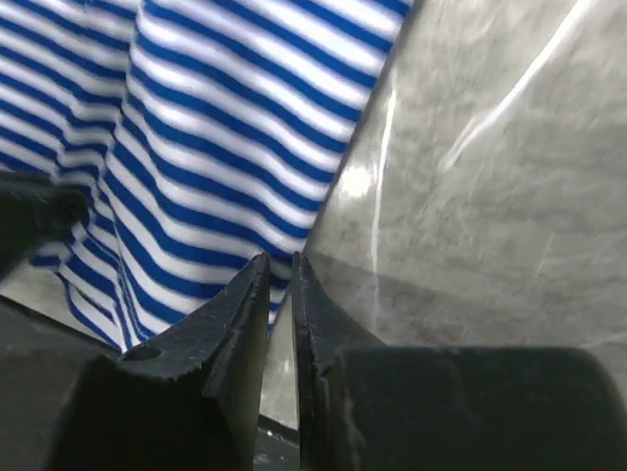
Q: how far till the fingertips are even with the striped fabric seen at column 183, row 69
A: 1.4 inches
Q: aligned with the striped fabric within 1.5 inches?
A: no
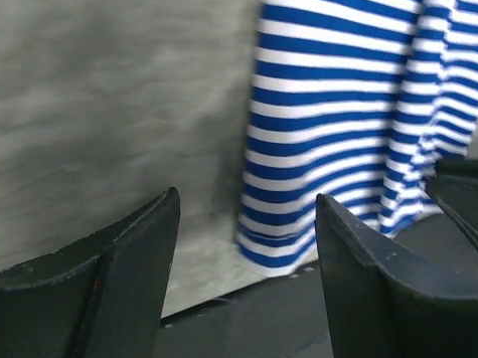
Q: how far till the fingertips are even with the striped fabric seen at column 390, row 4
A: 2.9 inches
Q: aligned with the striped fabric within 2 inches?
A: no
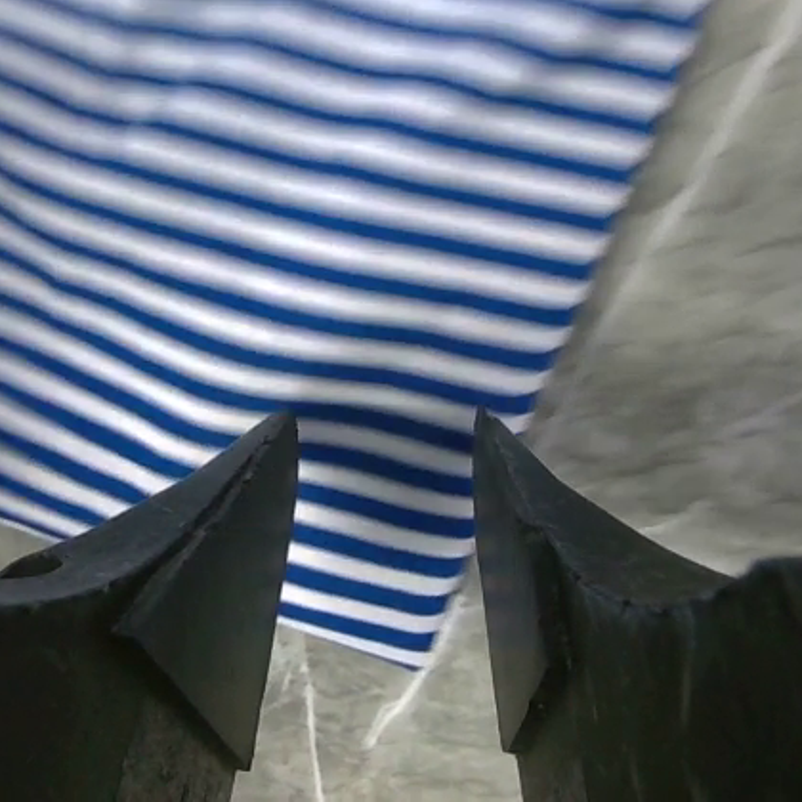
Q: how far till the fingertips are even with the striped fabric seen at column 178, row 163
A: 2.6 inches
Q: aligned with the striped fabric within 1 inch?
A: no
